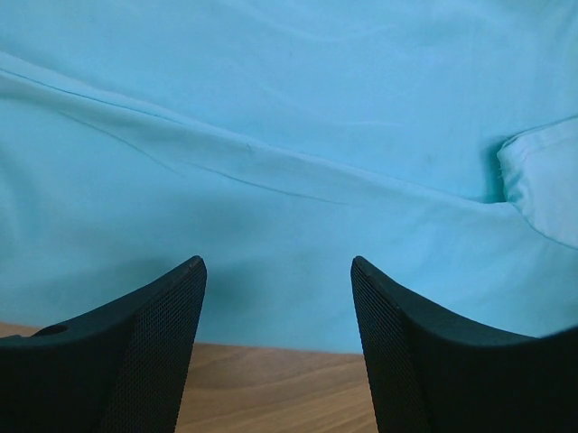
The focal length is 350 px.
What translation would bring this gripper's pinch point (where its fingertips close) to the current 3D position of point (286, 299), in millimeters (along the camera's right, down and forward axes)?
(4, 28, 59)

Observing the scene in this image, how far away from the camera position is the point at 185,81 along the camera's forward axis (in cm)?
18.5

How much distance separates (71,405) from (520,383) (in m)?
0.072

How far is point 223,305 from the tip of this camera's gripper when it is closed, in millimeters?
61

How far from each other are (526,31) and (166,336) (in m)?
0.351

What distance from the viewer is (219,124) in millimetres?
192

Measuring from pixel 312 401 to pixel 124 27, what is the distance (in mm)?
233

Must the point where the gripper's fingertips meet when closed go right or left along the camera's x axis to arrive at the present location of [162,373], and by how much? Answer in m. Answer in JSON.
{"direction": "left", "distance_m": 0.031}

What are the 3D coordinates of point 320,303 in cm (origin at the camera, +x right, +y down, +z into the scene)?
(1.8, 5.1, 21.7)

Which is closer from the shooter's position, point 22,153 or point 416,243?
point 22,153

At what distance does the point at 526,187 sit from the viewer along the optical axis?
28.9cm

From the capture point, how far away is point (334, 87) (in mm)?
219

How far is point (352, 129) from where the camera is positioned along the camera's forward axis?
0.737ft

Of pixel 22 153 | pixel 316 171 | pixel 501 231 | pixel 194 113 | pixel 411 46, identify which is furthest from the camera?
pixel 501 231

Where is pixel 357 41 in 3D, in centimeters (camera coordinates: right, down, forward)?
(4.2, -11.6, 22.6)

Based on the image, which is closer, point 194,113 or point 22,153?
point 22,153

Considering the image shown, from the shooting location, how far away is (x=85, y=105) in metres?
0.168

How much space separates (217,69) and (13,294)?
0.147 m

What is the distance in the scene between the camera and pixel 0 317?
156 millimetres

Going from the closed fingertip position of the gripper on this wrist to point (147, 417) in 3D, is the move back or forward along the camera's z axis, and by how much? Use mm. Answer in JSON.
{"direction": "back", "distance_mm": 58}

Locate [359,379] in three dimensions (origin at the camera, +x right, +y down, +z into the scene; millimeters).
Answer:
(45, 103, 229)

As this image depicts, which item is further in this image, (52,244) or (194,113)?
(194,113)

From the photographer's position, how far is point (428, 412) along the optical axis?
0.222 feet

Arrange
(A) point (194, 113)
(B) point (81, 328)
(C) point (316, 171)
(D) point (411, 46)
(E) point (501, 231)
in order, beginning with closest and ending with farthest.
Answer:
(B) point (81, 328)
(A) point (194, 113)
(C) point (316, 171)
(D) point (411, 46)
(E) point (501, 231)

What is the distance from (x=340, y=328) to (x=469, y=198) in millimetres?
139

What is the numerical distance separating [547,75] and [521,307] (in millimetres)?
198

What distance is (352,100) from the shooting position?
8.84 inches
